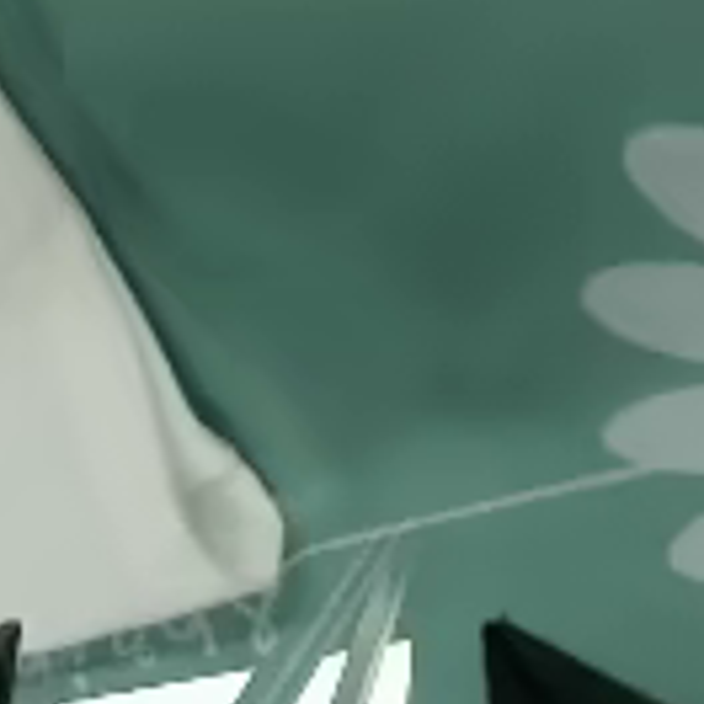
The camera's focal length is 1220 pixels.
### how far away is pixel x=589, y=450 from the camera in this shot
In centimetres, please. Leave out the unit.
19.2

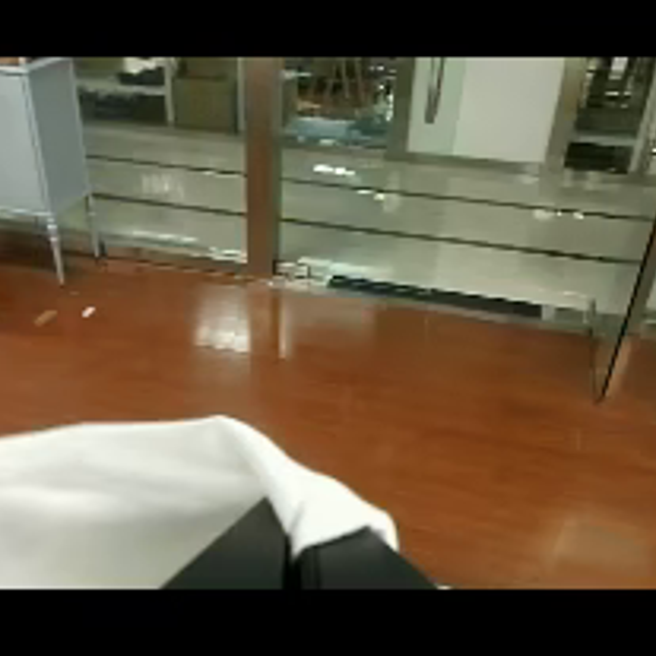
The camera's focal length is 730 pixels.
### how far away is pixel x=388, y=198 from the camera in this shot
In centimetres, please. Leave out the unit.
183.8

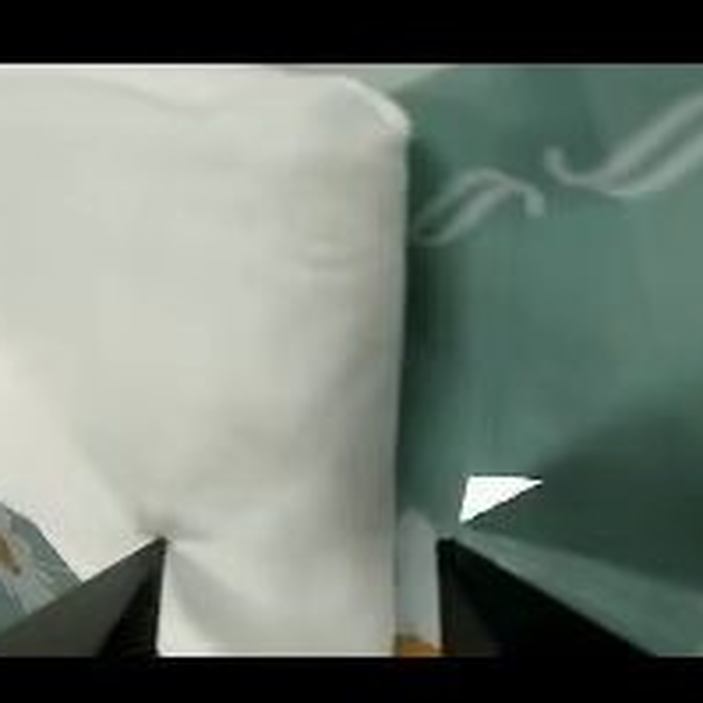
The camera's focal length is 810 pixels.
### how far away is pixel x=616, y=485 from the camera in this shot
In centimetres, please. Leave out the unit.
15.0

